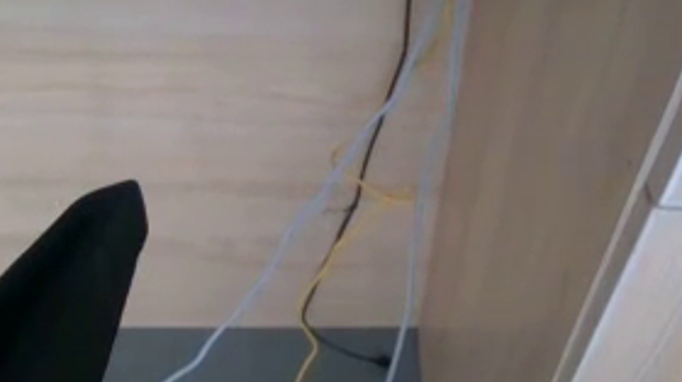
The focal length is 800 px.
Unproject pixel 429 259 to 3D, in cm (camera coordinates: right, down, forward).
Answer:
(12.7, 9.8, 113.3)

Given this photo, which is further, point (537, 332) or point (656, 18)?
point (537, 332)

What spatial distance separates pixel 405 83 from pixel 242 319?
516mm

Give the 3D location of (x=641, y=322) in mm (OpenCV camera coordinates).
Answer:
(173, 76, 454)

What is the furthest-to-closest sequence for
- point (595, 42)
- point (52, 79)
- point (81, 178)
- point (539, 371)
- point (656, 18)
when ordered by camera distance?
point (81, 178) → point (52, 79) → point (539, 371) → point (595, 42) → point (656, 18)

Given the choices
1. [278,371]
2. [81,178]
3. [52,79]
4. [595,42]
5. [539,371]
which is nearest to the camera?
[595,42]

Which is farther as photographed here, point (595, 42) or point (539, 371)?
point (539, 371)

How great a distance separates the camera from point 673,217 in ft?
1.281

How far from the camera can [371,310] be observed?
1.237 m

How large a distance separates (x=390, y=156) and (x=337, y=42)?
175 millimetres

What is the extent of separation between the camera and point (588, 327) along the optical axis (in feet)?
1.556

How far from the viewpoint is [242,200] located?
1.089 meters

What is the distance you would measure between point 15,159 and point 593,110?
0.791 m

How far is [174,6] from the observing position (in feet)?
2.921

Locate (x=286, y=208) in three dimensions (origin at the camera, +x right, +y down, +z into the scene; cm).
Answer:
(-6.8, 2.7, 109.4)

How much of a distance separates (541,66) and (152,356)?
0.863 meters

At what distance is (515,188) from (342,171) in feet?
1.347

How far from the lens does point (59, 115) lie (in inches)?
39.30

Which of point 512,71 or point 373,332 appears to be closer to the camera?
point 512,71

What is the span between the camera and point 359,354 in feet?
4.072

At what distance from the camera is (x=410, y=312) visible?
124.0cm

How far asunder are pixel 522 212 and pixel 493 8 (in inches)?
8.47

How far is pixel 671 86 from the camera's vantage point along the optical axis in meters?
0.362
